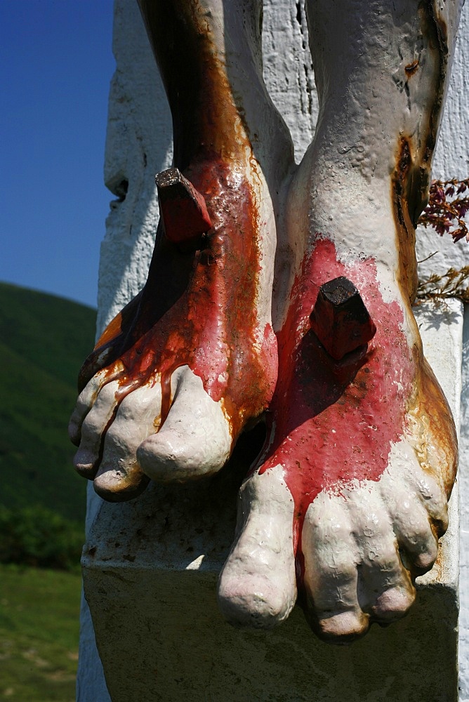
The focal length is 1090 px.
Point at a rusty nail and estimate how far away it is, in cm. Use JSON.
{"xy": [341, 318], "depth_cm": 49.9}
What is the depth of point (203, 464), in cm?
50.5
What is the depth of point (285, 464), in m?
0.506
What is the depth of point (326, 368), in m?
0.522
